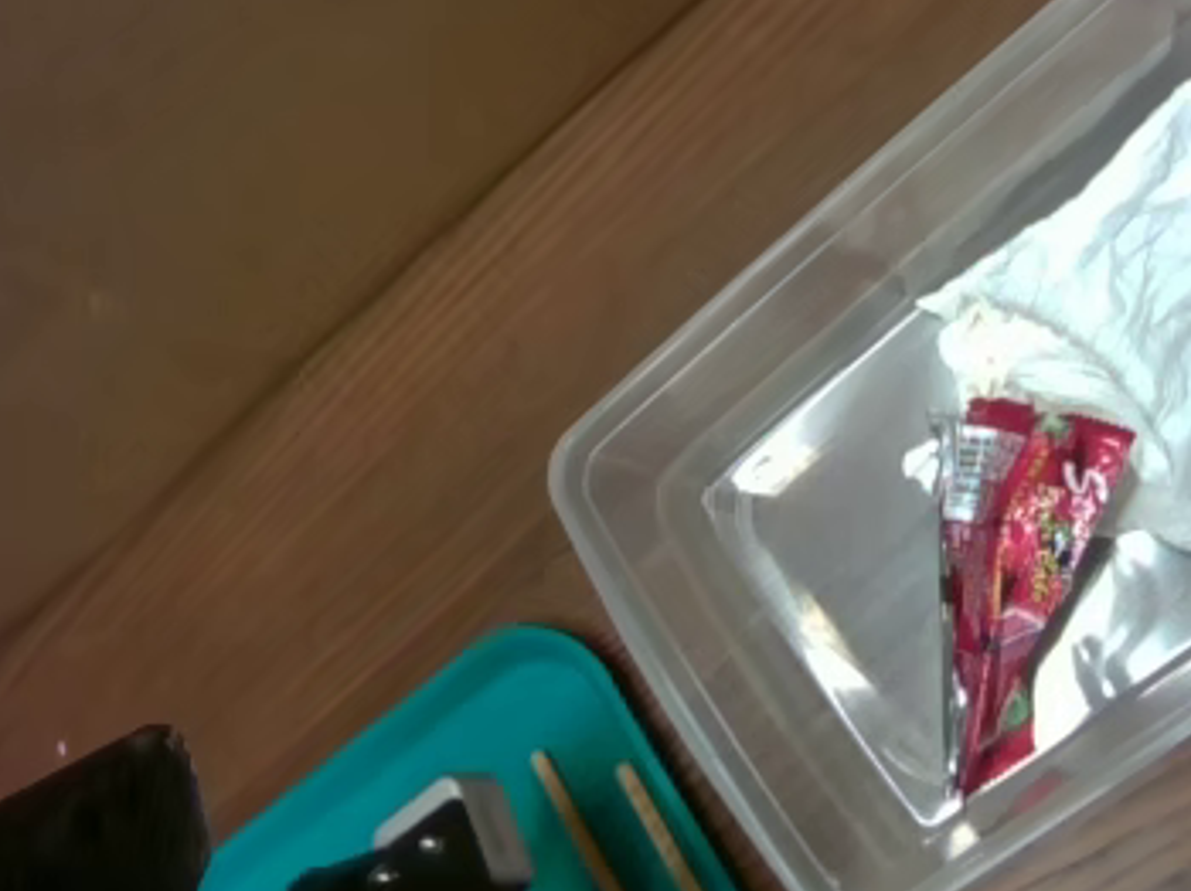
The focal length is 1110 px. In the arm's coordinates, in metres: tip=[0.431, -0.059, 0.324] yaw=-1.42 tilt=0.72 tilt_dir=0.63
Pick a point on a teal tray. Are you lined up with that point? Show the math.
Teal tray: pixel (525, 695)
Spot straight below the gripper: (1077, 655)
Offset right in the picture ≈ -0.232 m
Offset up in the picture ≈ -0.022 m
Picture right, in the arm's axes = (cos(yaw), sin(yaw)) = (cos(-1.42), sin(-1.42)) = (0.150, -0.989)
Picture up, in the arm's axes = (-sin(yaw), cos(yaw)) = (0.989, 0.150)
Move = offset right × picture right + offset up × picture up = -0.232 × (0.150, -0.989) + (-0.022) × (0.989, 0.150) = (-0.057, 0.226) m
New position = tip + move = (0.431, -0.059) + (-0.057, 0.226) = (0.374, 0.167) m
Distance to move = √((-0.057)² + 0.226²) = 0.233 m
Lined up (within 0.02 m)? 0.233 ≥ 0.02, so no
